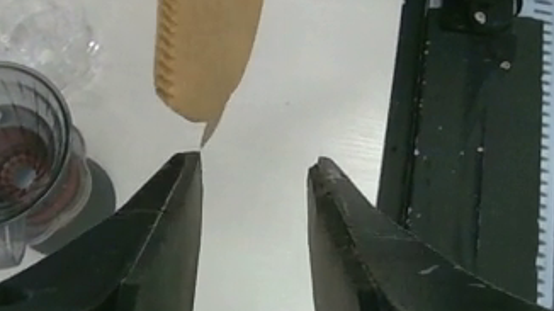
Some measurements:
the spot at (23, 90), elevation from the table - 0.191 m
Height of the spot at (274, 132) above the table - 0.000 m
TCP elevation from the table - 0.441 m
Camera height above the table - 0.587 m
